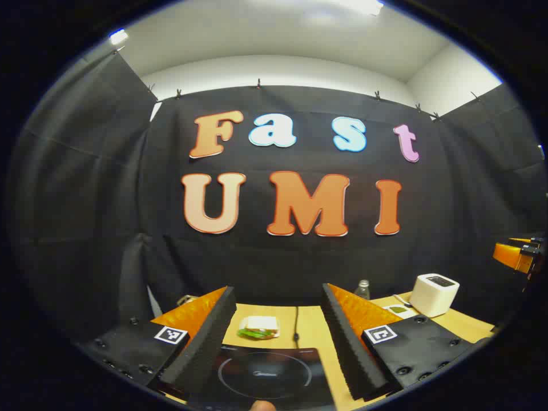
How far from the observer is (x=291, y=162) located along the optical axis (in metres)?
0.798

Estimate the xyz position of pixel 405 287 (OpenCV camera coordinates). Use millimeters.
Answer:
(739, 524, 725)

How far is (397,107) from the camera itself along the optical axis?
2.588ft

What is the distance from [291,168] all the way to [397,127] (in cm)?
72.0

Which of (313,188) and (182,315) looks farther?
(313,188)

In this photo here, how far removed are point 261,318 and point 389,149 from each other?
104.8 centimetres

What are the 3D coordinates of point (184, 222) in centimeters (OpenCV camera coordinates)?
(-42.3, 9.3, 78.8)

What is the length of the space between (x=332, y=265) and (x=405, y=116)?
109.4 cm

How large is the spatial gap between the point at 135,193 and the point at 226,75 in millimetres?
1009

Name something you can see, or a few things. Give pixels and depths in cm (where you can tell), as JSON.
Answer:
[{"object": "black induction cooktop", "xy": [264, 374]}, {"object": "black cable", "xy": [297, 325]}, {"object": "white box appliance", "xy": [434, 294]}, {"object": "bottle", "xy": [362, 289], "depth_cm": 49.4}]

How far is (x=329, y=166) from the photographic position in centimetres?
78.1

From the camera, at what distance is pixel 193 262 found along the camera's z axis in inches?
30.53

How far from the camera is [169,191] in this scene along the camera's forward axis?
2.635 ft

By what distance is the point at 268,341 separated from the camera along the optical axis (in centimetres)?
43.1

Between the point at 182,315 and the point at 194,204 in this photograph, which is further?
the point at 194,204

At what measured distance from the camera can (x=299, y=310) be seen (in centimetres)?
65.3

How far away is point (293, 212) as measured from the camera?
780 millimetres
